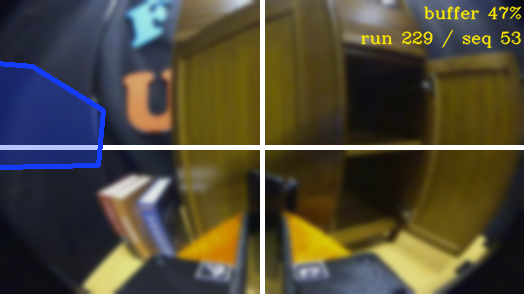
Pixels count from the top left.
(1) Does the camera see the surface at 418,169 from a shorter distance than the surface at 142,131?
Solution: Yep.
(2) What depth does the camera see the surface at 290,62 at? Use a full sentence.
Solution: From where the picture was taken, the surface at 290,62 is about 13.6 centimeters away.
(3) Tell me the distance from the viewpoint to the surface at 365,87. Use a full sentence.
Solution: The distance from the camera to the surface at 365,87 is 62.4 centimeters.
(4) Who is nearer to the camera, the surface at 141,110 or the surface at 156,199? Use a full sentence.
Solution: For the surface at 141,110 versus the surface at 156,199, closer to the camera is the surface at 156,199.
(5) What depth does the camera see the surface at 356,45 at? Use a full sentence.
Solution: The range from the camera to the surface at 356,45 is 28.5 centimeters.
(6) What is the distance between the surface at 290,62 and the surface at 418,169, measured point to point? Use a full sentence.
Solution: The straight-line distance between the surface at 290,62 and the surface at 418,169 is 48.3 centimeters.
